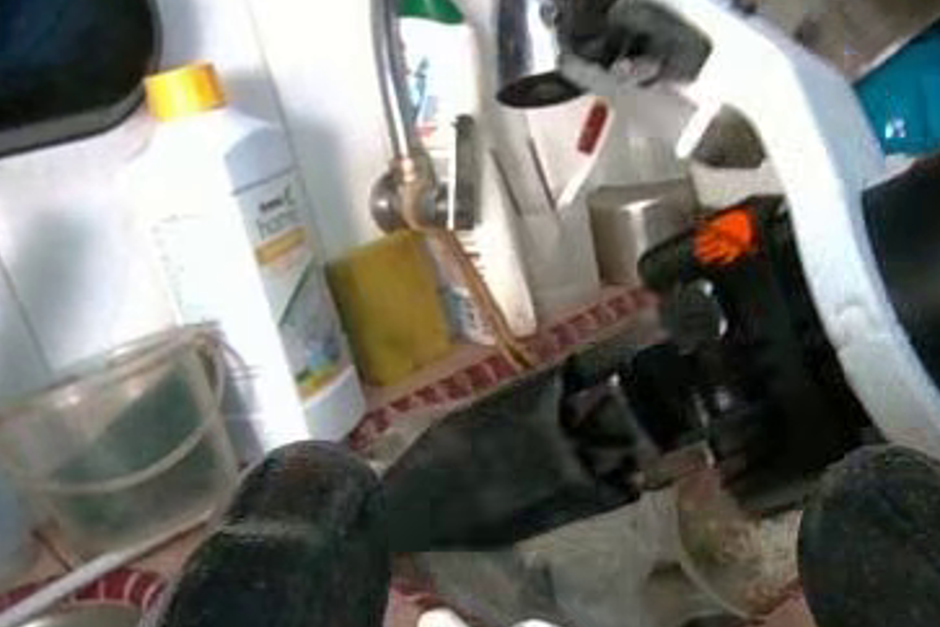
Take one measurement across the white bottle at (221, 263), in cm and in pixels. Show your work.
True size ~ 8.7 cm
Edges: (166, 280), (315, 237)
Size in pixels = sqrt((315 - 166)**2 + (280 - 237)**2) = 155 px
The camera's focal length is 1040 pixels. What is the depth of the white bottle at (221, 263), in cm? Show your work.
Distance = focal length * true size / size in pixels = 1040 * 8.7 / 155 = 58.4 cm
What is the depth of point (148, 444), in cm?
53.2
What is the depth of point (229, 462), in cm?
57.9
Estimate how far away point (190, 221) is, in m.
0.560
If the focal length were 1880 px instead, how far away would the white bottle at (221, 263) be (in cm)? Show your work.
Distance = focal length * true size / size in pixels = 1880 * 8.7 / 155 = 105.5 cm
